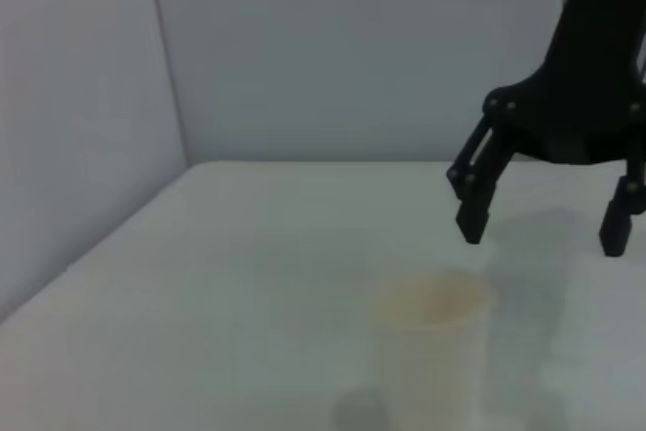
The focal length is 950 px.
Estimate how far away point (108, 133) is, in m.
0.836
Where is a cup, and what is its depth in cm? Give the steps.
Location: (428, 355)
Edge pixels: (377, 355), (486, 355)
Size in pixels = 486 - 377 = 109 px
Physical size ≈ 5.8 cm
Distance from the camera = focal length × physical size / size in pixels = 950 × 5.8 / 109 = 50.6 cm
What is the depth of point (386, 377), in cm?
50.7
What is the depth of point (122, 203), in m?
0.864
